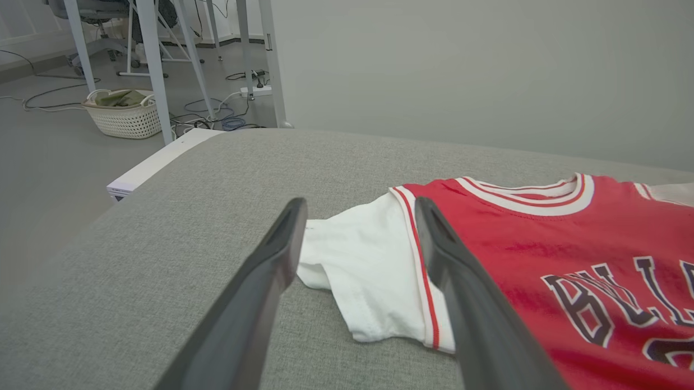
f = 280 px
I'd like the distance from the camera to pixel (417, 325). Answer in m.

0.181

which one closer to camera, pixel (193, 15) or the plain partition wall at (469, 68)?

plain partition wall at (469, 68)

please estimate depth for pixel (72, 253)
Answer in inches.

10.0

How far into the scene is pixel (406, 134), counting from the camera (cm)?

67.2

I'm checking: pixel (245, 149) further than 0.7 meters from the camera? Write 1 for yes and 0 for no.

0

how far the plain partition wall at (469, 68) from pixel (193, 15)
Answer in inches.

101.3

